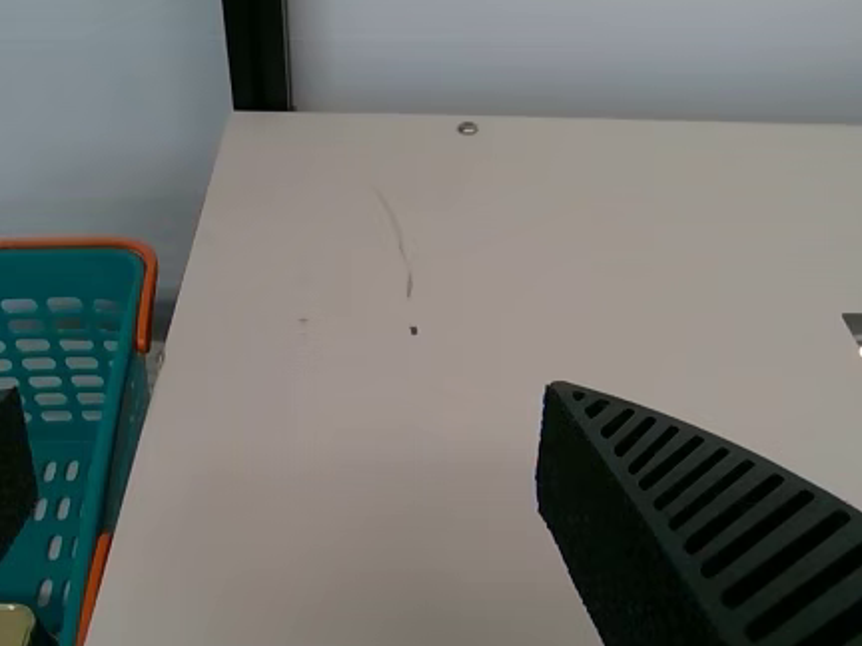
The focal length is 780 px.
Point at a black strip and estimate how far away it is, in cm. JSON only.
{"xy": [248, 14], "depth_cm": 50.7}
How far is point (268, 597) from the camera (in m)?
0.307
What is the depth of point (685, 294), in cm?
42.5
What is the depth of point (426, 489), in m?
0.341
